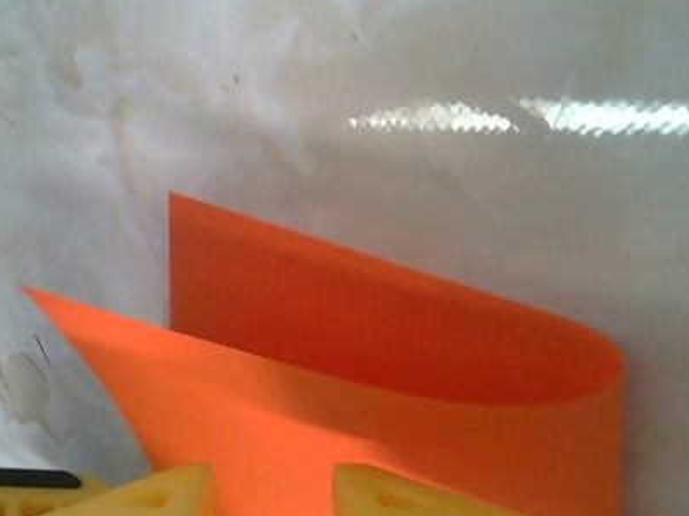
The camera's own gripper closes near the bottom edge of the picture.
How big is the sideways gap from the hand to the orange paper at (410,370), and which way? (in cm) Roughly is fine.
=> 2 centimeters right
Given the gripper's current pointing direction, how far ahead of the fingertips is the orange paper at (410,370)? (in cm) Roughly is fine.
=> about 2 centimeters
